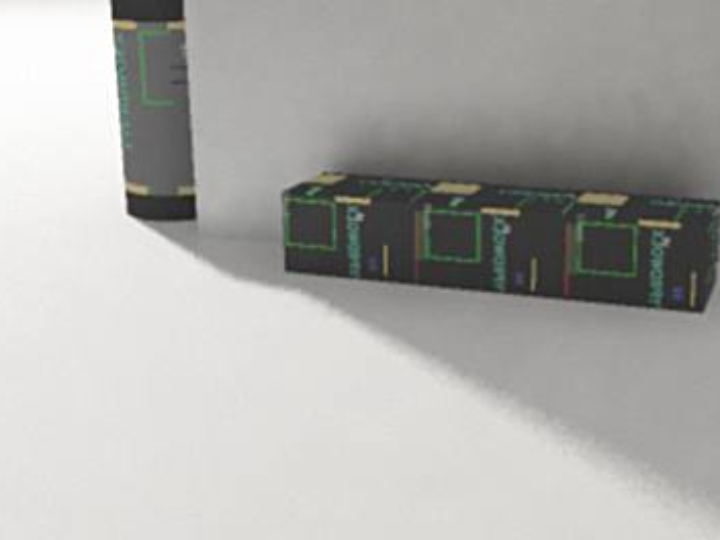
How far is the box at x=506, y=240 from where the picture was taken, in inches? Just the number.
20.0
Along the viewing direction, how far away is the bottle at x=152, y=60, in inches? Just the number.
24.8
How far is the spot at pixel x=716, y=489 from where the picture was taken, in inches? Just the number.
13.2
Which sits further from the lens, the spot at pixel x=369, y=13 or the spot at pixel x=127, y=387?
spot at pixel x=369, y=13
Quick one: depth of the spot at pixel x=289, y=520, in inches? Just the number.
13.0
